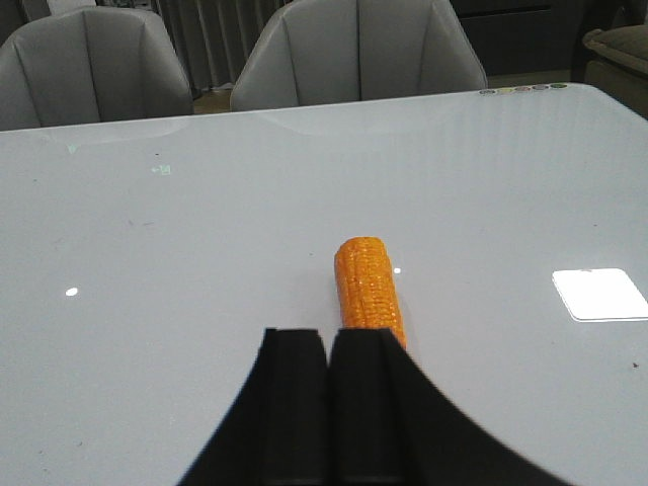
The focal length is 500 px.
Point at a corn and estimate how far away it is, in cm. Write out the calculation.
Pixel: (367, 287)
Edge pixels: (339, 299), (395, 289)
Span in pixels = √((395 − 339)² + (299 − 289)²) = 57 px
Real span ≈ 3.9 cm
Depth = focal length × real span ÷ span in pixels = 500 × 3.9 ÷ 57 = 34.2 cm
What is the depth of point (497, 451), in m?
0.074
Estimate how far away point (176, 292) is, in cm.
43.0
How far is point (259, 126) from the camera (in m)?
0.790
